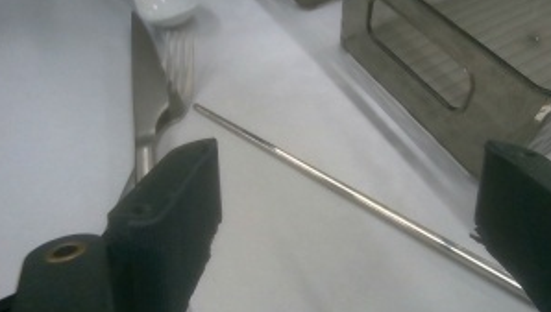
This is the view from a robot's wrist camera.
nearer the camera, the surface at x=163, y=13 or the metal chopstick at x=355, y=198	the metal chopstick at x=355, y=198
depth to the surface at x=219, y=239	0.210 metres
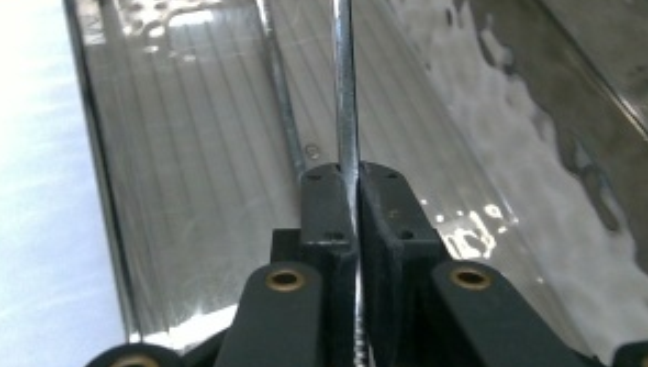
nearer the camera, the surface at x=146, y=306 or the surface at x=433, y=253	the surface at x=433, y=253
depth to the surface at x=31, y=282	0.168 metres
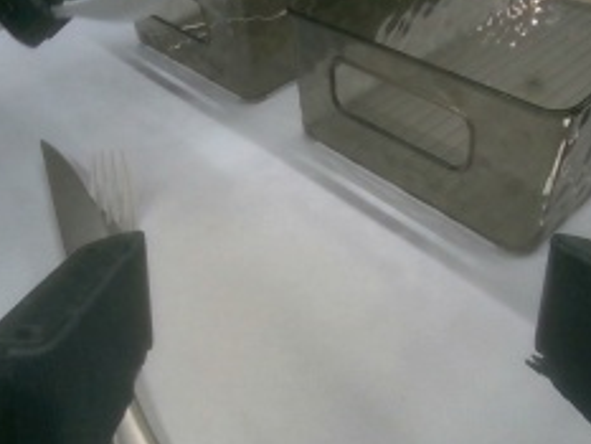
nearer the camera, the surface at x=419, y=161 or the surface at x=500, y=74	the surface at x=419, y=161
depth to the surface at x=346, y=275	0.249 metres
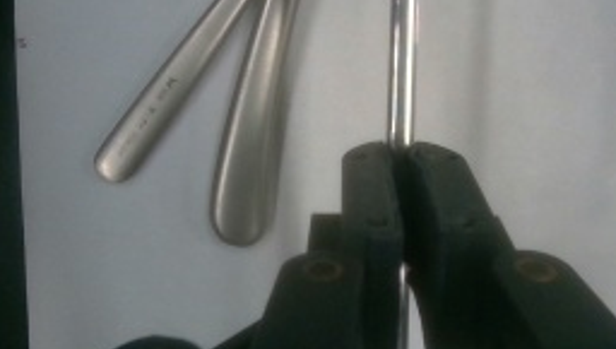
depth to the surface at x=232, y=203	0.171 metres
